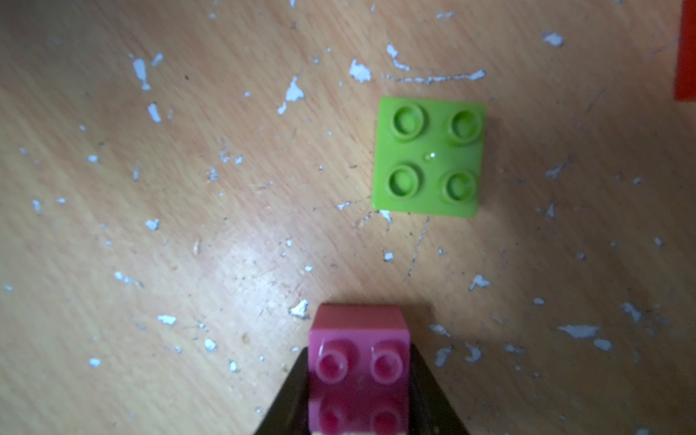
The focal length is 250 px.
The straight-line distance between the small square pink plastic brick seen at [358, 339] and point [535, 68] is 4 inches.
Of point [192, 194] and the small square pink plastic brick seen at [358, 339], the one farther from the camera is point [192, 194].
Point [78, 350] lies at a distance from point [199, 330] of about 2 inches.
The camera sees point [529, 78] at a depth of 4 inches.
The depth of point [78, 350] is 4 inches.
